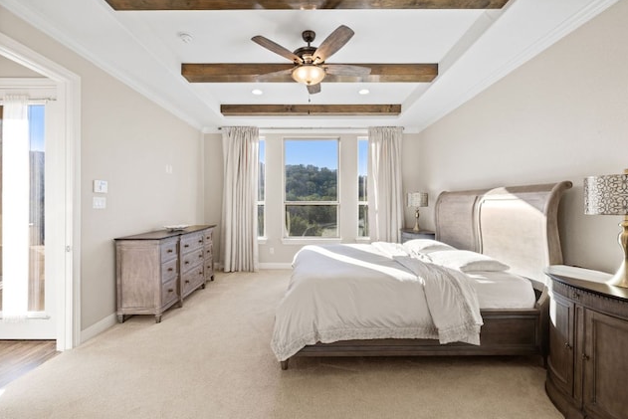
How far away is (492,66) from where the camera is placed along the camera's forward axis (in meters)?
2.91

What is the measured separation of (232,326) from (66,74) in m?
2.87

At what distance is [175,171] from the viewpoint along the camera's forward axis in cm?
447

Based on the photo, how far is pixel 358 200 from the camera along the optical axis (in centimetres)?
557

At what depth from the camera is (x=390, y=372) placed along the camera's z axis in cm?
216

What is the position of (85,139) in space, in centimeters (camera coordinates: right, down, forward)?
(-223, -68, 269)

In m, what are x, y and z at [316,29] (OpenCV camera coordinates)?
(0.03, -1.75, 2.66)

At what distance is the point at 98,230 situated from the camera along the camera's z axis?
2.85 meters

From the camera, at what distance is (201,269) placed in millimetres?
4183

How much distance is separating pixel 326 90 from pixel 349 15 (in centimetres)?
159

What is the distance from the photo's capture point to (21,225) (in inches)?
104

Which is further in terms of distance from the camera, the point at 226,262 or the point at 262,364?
the point at 226,262

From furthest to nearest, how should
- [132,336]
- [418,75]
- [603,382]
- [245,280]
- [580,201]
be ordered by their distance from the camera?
[245,280] > [418,75] > [132,336] > [580,201] > [603,382]

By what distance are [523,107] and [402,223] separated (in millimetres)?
2859

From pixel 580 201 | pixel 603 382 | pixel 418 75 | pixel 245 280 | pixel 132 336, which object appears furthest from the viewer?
pixel 245 280

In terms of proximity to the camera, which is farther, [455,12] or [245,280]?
[245,280]

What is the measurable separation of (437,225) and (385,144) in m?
1.92

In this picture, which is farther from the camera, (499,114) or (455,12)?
(499,114)

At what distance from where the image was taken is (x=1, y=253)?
8.77ft

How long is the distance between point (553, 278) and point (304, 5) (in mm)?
2696

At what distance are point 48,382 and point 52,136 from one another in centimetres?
210

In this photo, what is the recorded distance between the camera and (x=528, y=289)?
2.24 meters

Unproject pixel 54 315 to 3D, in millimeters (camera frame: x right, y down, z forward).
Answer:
(-2519, 1034, 2680)
